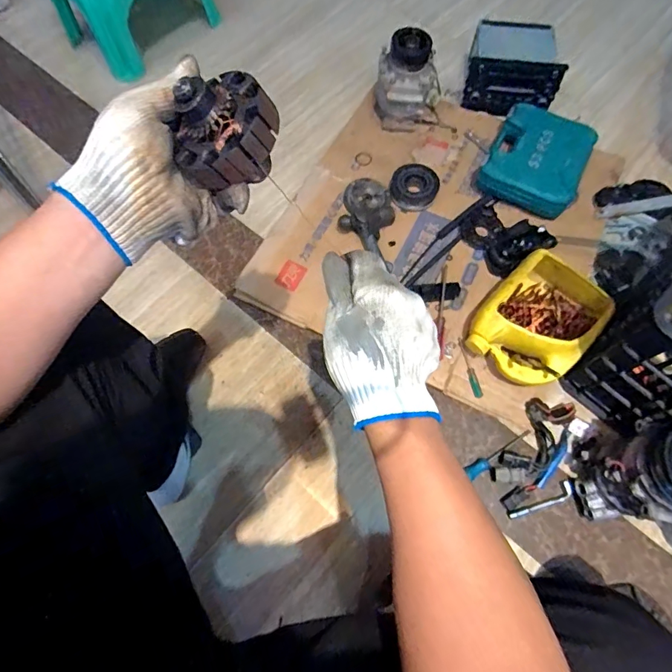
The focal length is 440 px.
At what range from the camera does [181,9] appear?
1.426 m

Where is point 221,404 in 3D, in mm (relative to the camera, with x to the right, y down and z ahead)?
(-214, 128, 817)

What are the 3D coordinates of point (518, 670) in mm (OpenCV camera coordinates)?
(93, 169, 222)

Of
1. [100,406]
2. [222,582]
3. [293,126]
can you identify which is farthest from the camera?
[293,126]

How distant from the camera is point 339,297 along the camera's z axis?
32.9 cm

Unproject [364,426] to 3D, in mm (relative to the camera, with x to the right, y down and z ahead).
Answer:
(20, 64, 306)

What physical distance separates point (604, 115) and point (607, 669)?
127.1 centimetres

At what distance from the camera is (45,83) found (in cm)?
118.7

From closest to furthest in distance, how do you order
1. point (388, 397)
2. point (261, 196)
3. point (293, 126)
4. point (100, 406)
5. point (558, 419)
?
point (388, 397)
point (100, 406)
point (558, 419)
point (261, 196)
point (293, 126)

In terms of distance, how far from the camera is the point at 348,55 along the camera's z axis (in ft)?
4.055

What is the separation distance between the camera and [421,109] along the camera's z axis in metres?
1.092

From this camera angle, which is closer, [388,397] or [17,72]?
[388,397]

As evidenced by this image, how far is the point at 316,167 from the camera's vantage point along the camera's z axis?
3.354ft

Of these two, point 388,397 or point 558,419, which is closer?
point 388,397

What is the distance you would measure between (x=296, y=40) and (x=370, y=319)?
1298 millimetres

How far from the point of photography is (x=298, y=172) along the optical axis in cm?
101.4

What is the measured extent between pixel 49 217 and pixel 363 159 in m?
0.876

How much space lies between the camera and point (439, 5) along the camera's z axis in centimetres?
135.5

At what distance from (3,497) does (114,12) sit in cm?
126.8

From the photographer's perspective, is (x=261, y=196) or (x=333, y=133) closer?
(x=261, y=196)

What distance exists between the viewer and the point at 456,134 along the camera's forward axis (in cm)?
108.8

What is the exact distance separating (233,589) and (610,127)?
134.0 cm

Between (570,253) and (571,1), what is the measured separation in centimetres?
96.7
